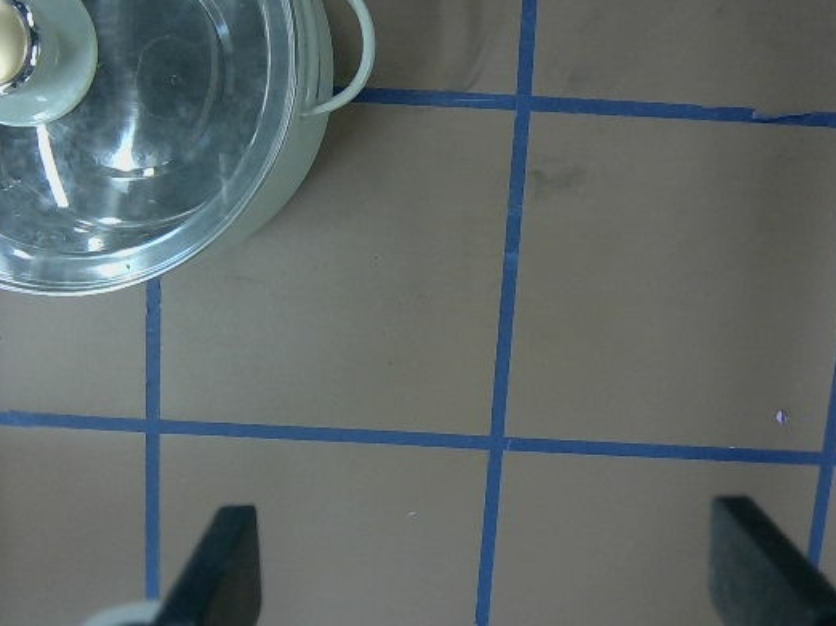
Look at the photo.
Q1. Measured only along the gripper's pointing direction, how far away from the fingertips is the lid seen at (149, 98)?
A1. 24.4 cm

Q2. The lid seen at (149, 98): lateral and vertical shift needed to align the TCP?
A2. 15.8 cm to the left, 11.2 cm up

